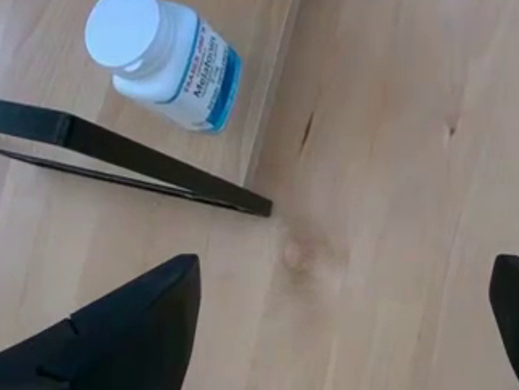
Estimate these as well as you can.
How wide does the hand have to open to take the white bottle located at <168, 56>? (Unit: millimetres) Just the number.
51
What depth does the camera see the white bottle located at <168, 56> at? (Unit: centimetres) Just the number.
23.8
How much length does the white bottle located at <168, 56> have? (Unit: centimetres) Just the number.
8.5
